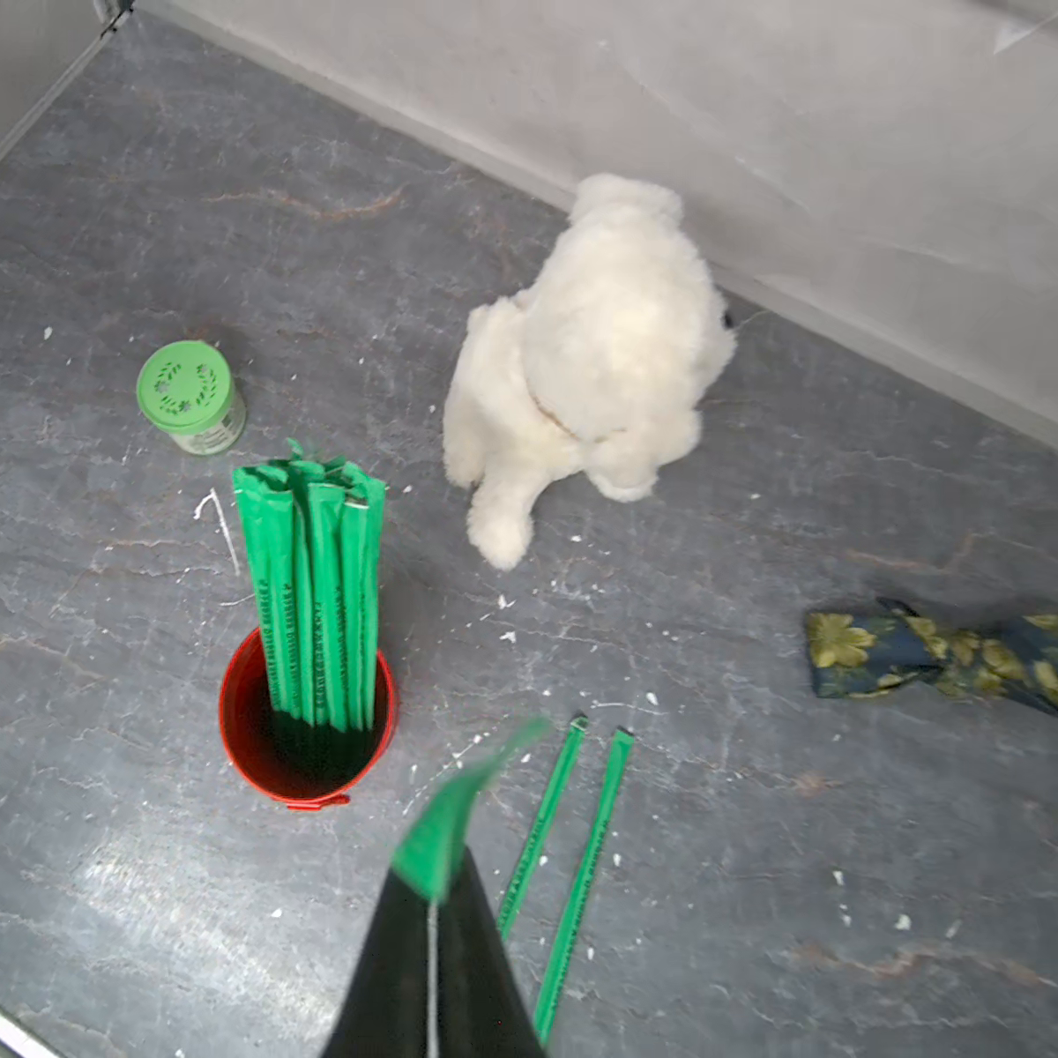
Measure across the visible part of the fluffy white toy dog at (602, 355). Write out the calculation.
Actual size ≈ 22.0 cm
Edges: (469, 514), (695, 246)
Size in the image = sqrt((695 - 469)^2 + (514 - 246)^2) = 351 px
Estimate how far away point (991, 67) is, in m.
0.358
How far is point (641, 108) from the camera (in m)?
0.475
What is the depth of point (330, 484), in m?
0.249
